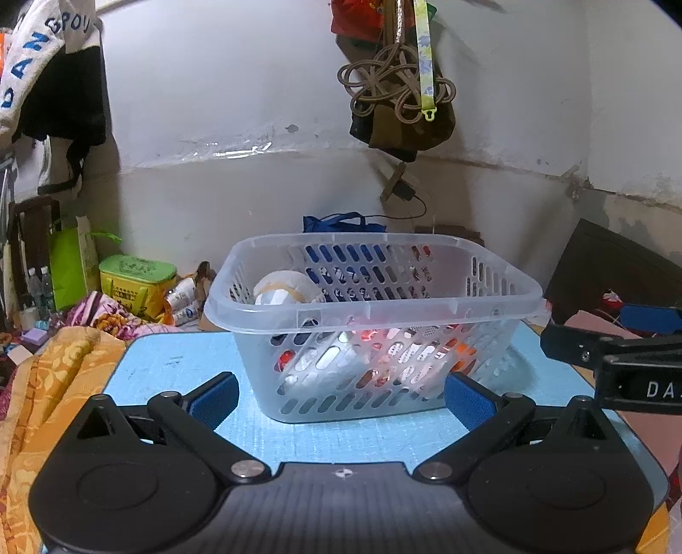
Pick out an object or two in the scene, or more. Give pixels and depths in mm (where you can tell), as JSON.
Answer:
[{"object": "clear slotted plastic basket", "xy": [426, 310]}, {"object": "orange patterned cloth", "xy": [47, 384]}, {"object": "green box", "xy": [137, 277], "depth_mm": 858}, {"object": "light blue mat", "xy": [178, 362], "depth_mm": 339}]

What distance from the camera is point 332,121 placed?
2.834ft

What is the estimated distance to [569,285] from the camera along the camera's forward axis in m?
1.020

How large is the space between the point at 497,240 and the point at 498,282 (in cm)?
89.5

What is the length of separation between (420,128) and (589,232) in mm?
854

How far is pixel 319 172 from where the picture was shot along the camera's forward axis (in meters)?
0.929

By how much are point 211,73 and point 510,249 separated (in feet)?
4.036

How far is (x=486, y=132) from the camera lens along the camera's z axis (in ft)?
2.954

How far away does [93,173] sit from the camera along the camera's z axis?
0.807 metres

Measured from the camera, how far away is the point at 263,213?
96.6 cm

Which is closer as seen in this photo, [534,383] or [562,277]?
[534,383]

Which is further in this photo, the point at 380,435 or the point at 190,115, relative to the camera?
the point at 190,115

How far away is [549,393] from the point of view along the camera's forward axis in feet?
0.990

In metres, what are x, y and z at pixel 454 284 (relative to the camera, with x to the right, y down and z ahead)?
(0.144, -0.025, 0.392)

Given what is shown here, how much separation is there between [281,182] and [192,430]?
96.1 centimetres

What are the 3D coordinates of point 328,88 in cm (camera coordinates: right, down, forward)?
(-4.3, -66.2, 81.3)

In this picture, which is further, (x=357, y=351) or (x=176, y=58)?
(x=176, y=58)

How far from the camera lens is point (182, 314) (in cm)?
95.8
